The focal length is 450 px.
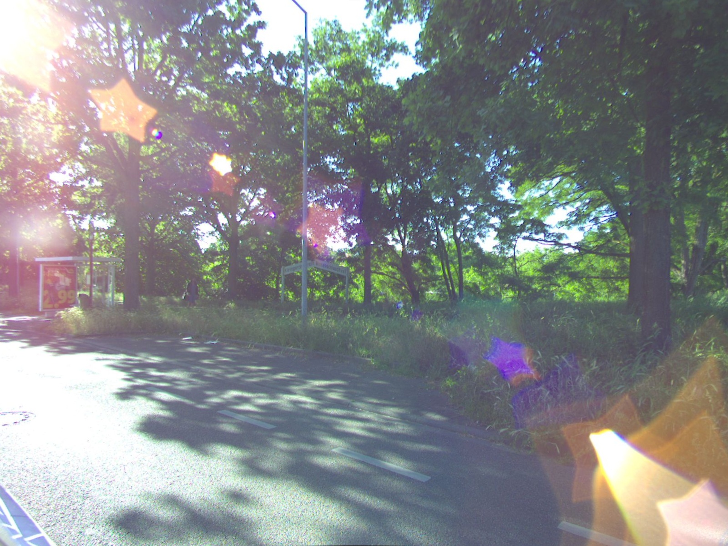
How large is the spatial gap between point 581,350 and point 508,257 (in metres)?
19.6

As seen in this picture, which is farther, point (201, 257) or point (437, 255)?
point (201, 257)

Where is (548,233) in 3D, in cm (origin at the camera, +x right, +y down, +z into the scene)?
(890, -185, 2198)

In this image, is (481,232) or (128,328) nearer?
(128,328)

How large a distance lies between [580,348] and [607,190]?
18.4 meters

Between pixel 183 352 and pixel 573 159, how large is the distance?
29.6 feet

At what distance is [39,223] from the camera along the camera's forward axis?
2704 cm

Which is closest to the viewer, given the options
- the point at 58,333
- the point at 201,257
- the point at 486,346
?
the point at 486,346

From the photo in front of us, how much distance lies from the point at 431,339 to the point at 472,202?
18.8m

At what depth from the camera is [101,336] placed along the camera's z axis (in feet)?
40.9

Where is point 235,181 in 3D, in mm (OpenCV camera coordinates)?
(-4548, -3149, 16041)

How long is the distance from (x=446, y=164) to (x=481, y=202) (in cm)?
2034

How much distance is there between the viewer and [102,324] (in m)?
13.0

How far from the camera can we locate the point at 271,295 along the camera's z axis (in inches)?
1053

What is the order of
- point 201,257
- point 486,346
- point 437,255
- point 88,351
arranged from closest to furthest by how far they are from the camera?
point 486,346
point 88,351
point 437,255
point 201,257

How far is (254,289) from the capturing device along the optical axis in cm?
2651

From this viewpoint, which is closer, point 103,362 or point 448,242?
point 103,362

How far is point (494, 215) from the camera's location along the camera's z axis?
22.6 m

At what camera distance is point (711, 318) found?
24.8ft

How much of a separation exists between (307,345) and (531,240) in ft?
48.5

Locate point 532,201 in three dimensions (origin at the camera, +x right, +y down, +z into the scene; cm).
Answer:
(1030, -424, 2795)

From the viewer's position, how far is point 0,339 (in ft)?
40.3

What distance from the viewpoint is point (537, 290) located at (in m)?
23.8
